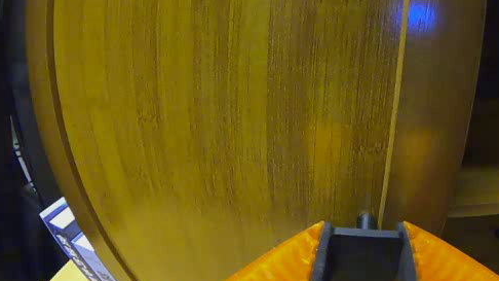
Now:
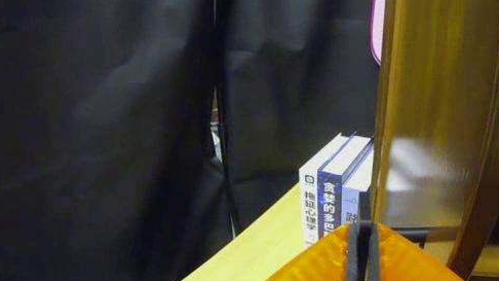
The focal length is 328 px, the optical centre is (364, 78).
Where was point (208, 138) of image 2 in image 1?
[16, 163]
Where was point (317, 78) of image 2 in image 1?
hidden
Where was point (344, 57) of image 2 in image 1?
hidden
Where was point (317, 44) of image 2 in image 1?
hidden
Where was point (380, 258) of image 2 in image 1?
on the gripper
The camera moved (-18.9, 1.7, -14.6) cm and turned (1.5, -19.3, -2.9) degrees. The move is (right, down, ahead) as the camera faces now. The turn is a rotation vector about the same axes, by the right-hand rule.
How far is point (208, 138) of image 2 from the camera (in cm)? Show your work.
In image 1: (16, 163)
Lens distortion: too large to triangulate
Depth by eye ≈ 66.5 cm
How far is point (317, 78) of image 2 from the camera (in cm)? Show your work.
In image 1: hidden, so can't triangulate
Depth by eye ≈ 72.8 cm
